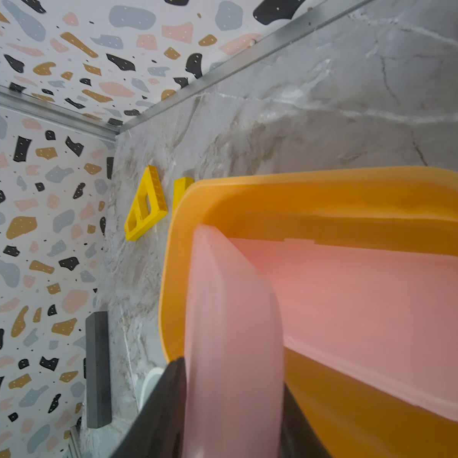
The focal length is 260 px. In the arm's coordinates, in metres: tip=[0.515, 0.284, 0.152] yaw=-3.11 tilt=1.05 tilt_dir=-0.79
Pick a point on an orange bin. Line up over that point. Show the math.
Orange bin: pixel (383, 221)
Spot straight below the gripper: (351, 340)
Offset right in the picture ≈ 0.024 m
Offset up in the picture ≈ 0.068 m
Picture right, in the arm's axes = (cos(yaw), sin(yaw)) = (cos(-3.11), sin(-3.11)) = (-1.000, -0.032)
Picture up, in the arm's axes = (-sin(yaw), cos(yaw)) = (0.032, -1.000)
Move = offset right · picture right + offset up · picture up = 0.024 · (-1.000, -0.032) + 0.068 · (0.032, -1.000) = (-0.022, -0.069) m
Target = tip + move = (0.515, 0.284) + (-0.022, -0.069) = (0.493, 0.215) m
Length of the move = √((-0.022)² + (-0.069)²) = 0.072 m
Lined up before the move (within 0.02 m)? 0.072 ≥ 0.02, so no
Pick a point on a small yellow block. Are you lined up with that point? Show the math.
Small yellow block: pixel (141, 220)
Spot straight below the gripper: (351, 340)
Offset right in the picture ≈ -0.327 m
Offset up in the picture ≈ 0.132 m
Picture right, in the arm's axes = (cos(yaw), sin(yaw)) = (cos(-3.11), sin(-3.11)) = (-1.000, -0.032)
Picture up, in the arm's axes = (-sin(yaw), cos(yaw)) = (0.032, -1.000)
Move = offset right · picture right + offset up · picture up = -0.327 · (-1.000, -0.032) + 0.132 · (0.032, -1.000) = (0.331, -0.122) m
Target = tip + move = (0.515, 0.284) + (0.331, -0.122) = (0.846, 0.162) m
Length of the move = √(0.331² + (-0.122)²) = 0.353 m
Lined up (within 0.02 m)? 0.353 ≥ 0.02, so no
